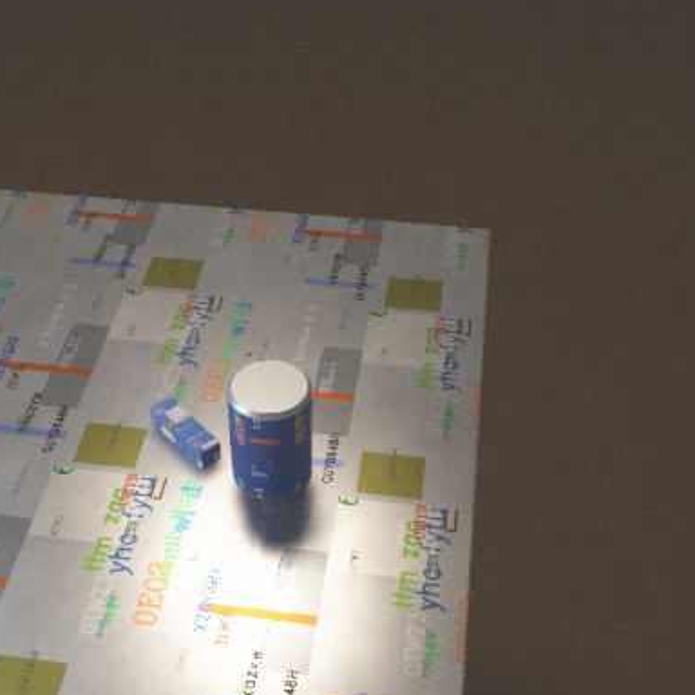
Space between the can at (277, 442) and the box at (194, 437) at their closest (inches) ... 0.6 in
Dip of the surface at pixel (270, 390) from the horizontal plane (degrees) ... 0 deg
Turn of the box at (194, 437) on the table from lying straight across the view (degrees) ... 48 deg
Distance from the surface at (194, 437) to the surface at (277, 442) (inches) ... 4.4 in
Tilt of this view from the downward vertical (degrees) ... 49 deg
